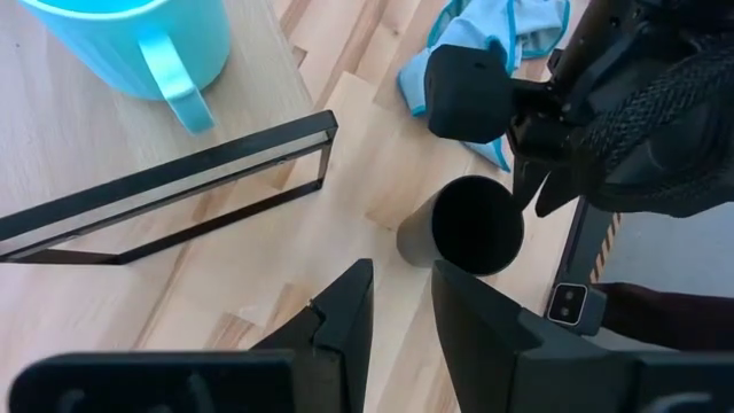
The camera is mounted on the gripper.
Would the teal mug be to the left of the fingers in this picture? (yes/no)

yes

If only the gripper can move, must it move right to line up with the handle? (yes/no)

no

